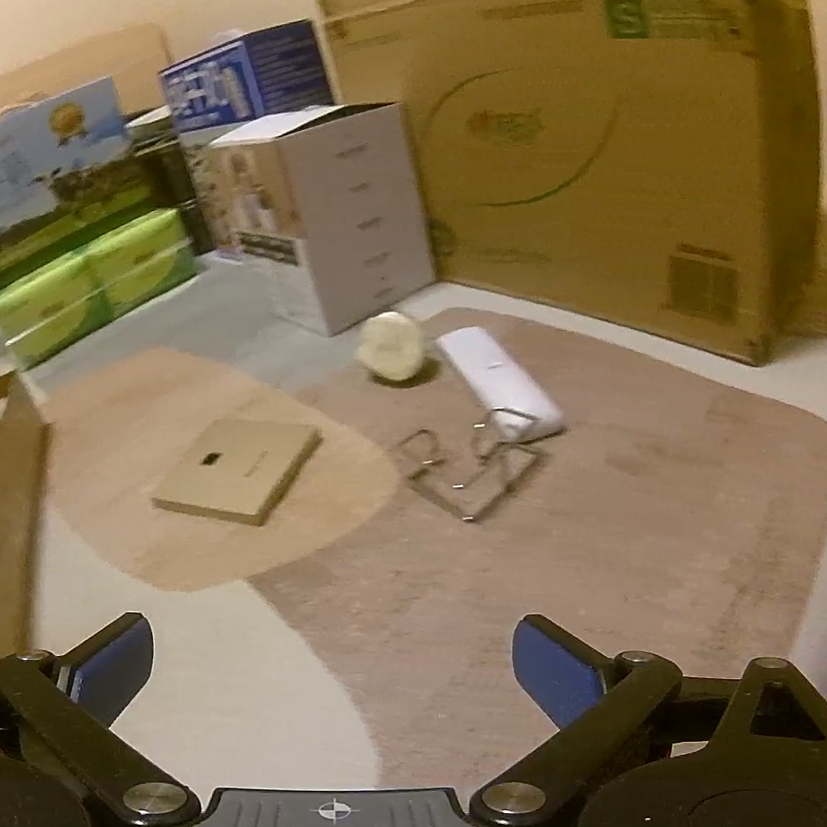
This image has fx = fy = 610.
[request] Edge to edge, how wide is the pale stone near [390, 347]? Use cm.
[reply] 5.5 centimeters
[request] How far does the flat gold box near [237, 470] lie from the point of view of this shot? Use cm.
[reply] 39.0 centimeters
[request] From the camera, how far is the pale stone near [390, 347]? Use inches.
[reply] 16.9 inches
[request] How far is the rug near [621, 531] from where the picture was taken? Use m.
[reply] 0.288 meters
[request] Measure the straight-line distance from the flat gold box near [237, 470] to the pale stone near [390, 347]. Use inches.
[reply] 5.6 inches
